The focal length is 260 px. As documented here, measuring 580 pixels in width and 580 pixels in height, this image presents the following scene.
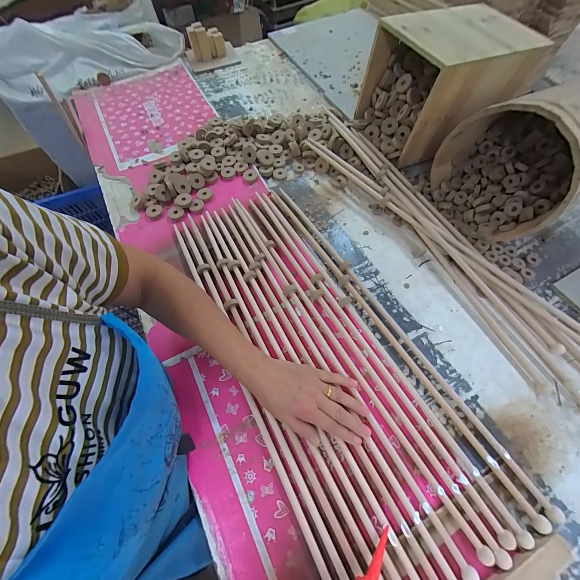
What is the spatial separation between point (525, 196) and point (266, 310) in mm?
530

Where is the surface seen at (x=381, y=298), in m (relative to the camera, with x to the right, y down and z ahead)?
(0.174, 0.017, 0.487)

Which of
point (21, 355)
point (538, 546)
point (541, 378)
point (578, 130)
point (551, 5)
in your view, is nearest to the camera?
point (21, 355)

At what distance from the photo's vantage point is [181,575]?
0.36m

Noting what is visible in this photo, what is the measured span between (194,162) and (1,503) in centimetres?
63.8

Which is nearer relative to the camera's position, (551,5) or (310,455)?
(310,455)

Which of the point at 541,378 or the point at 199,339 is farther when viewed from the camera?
the point at 541,378

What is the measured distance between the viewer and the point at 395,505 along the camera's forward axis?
0.35 m

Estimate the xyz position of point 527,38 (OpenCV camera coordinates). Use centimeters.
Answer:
(43.3, -45.8, 46.8)

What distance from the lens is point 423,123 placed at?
1.682 ft

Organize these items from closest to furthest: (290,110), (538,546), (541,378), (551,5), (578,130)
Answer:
(538,546), (578,130), (541,378), (290,110), (551,5)

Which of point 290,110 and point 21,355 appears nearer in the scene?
point 21,355

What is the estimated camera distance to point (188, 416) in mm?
404

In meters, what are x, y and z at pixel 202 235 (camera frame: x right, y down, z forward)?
(-0.186, -0.116, 0.545)

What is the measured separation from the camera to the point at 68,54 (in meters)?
0.79

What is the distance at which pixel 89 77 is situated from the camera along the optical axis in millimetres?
801

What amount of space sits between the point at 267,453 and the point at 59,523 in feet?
0.84

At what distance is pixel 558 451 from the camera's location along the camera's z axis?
0.38m

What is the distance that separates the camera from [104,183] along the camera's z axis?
2.036 feet

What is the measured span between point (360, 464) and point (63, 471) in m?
0.34

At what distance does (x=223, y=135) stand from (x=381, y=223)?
46.6 centimetres

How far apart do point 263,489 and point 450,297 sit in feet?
1.48

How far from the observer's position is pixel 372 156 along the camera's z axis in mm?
592
